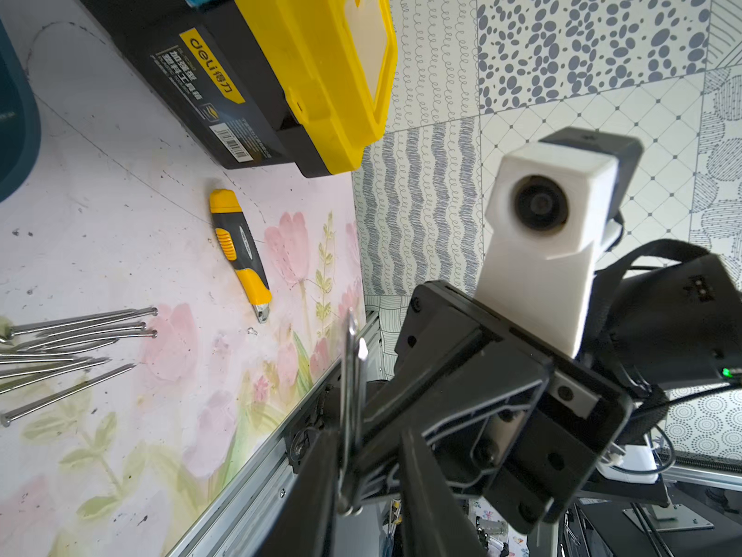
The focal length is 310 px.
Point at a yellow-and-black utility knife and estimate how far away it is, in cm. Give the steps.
Location: (242, 251)
Endpoints: (216, 189), (265, 321)
Span in pixels = sqrt((265 - 216)^2 + (321 - 189)^2) = 141 px
Actual span: about 15.8 cm
Depth = focal length * actual span / span in pixels = 310 * 15.8 / 141 = 34.7 cm
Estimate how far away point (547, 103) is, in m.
0.579
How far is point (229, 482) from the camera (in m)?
0.341
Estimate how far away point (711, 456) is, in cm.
61.9
